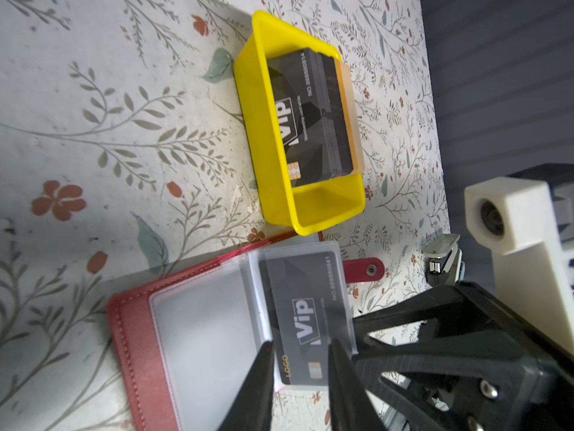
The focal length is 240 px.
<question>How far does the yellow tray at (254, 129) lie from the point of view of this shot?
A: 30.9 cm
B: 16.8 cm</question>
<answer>B</answer>
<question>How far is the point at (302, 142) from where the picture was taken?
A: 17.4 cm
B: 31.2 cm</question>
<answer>A</answer>
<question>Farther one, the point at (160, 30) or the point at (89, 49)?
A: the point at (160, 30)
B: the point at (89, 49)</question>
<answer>A</answer>
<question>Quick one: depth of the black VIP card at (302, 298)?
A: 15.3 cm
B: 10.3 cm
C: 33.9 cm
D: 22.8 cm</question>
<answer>A</answer>
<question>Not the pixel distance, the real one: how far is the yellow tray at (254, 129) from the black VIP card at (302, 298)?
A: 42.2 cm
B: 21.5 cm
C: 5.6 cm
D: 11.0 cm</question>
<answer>D</answer>
